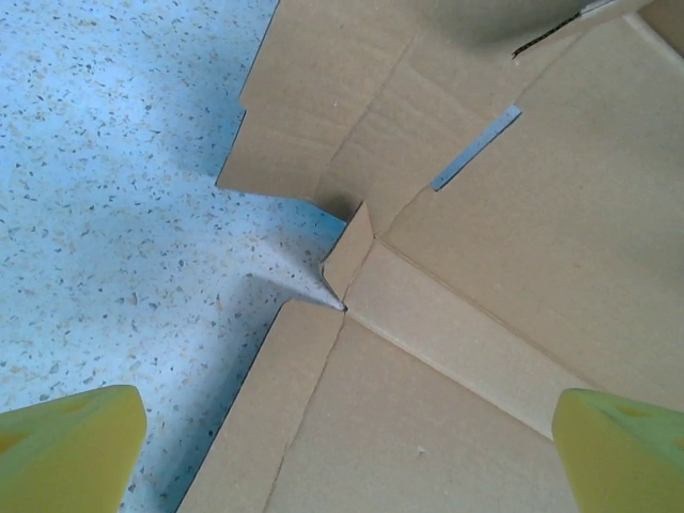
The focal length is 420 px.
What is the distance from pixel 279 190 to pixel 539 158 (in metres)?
0.134

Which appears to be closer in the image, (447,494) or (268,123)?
(268,123)

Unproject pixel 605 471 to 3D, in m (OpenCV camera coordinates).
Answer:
(0.049, 0.040, 0.076)

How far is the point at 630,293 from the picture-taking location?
0.773 ft

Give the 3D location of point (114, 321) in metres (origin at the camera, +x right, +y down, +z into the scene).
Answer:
(-0.106, 0.030, 0.192)

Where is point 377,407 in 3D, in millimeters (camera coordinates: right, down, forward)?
(20, 86, 236)

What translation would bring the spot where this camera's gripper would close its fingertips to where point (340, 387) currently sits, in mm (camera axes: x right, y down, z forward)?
(-2, 39, 137)

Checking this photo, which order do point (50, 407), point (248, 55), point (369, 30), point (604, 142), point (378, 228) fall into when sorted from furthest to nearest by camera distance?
1. point (248, 55)
2. point (378, 228)
3. point (604, 142)
4. point (369, 30)
5. point (50, 407)

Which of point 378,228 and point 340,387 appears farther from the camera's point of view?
point 378,228

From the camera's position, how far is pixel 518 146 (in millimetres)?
196

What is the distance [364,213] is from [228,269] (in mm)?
82

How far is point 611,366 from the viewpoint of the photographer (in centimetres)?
28.3

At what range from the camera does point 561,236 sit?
8.86 inches

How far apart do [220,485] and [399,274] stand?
0.159 m

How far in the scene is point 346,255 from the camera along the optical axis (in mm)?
235

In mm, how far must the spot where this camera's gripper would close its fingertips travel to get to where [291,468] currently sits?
133

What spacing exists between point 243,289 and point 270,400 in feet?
0.197

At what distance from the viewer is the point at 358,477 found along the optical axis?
0.711ft

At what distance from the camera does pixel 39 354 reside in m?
0.175

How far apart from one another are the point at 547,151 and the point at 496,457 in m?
0.188

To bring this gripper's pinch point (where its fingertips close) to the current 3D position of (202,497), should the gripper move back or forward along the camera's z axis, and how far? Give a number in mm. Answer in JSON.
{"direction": "forward", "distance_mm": 89}

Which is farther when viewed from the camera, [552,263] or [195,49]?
[195,49]

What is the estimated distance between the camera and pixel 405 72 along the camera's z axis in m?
0.176

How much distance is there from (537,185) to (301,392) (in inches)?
6.33

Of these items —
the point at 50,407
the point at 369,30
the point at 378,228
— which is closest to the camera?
the point at 50,407

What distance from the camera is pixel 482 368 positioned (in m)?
0.280

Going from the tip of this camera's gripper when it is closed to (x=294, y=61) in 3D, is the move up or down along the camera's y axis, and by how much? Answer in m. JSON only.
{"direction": "up", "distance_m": 0.113}
